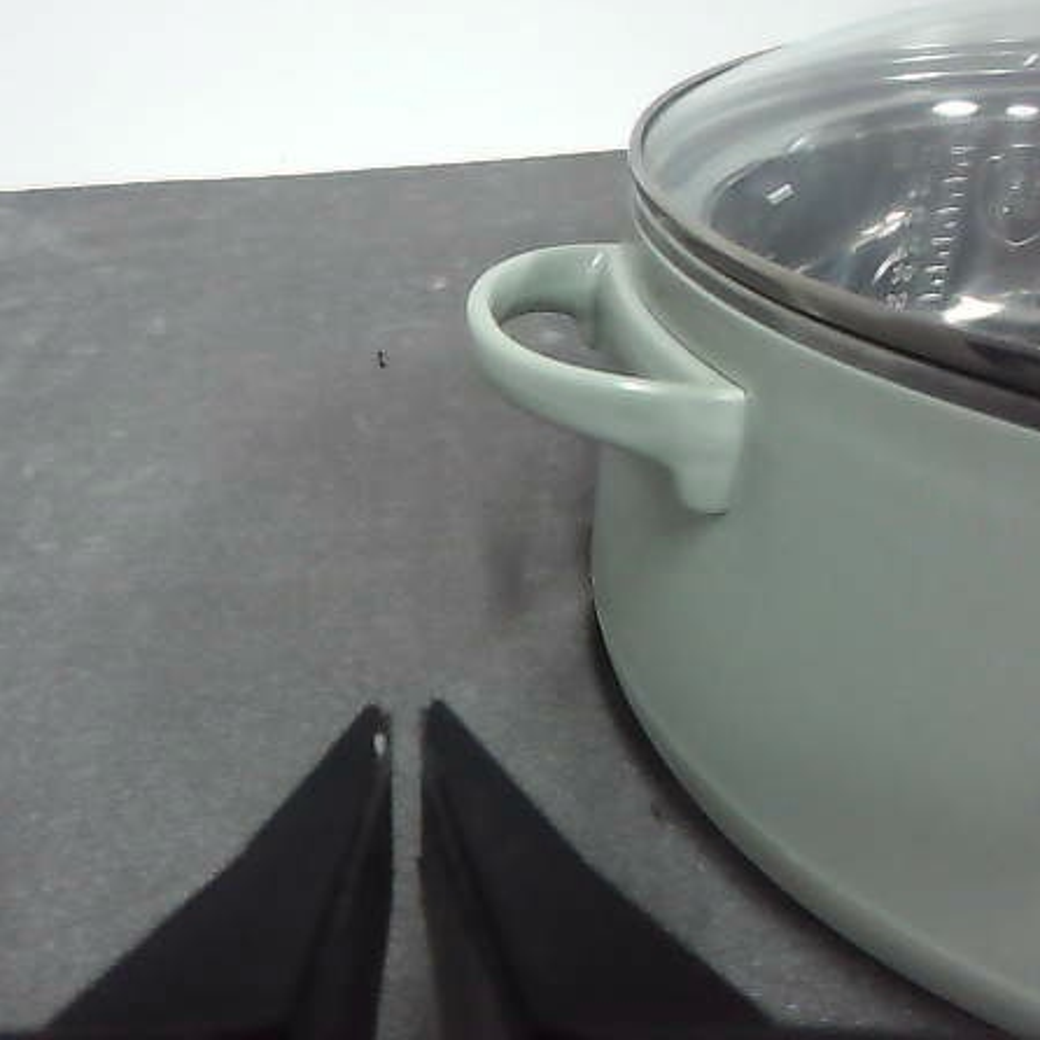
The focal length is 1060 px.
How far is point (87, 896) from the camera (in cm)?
25.1
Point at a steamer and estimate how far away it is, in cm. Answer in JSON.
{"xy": [880, 619], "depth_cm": 17.0}
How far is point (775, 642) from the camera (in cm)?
19.2
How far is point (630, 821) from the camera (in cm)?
25.7
